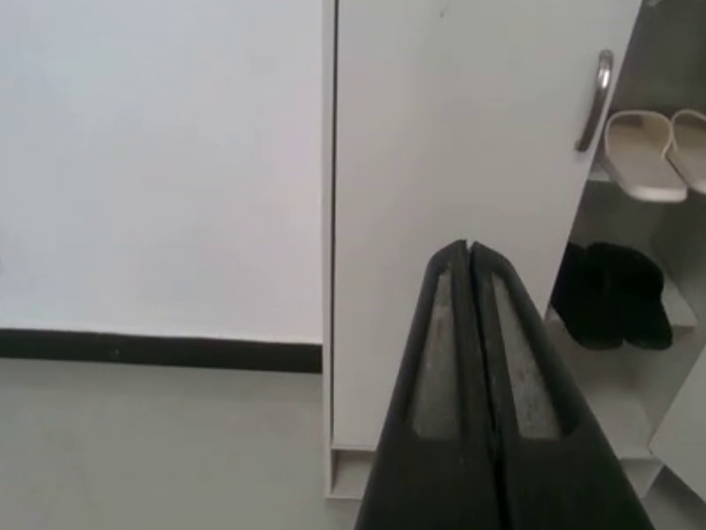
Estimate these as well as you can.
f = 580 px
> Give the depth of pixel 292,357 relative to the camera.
104.3 cm
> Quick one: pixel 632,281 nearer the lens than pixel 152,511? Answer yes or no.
yes
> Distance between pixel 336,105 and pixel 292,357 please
63.6 cm
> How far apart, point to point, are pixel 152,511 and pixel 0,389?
36.7 cm
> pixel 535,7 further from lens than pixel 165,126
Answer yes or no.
no
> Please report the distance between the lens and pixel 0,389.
103.3 cm
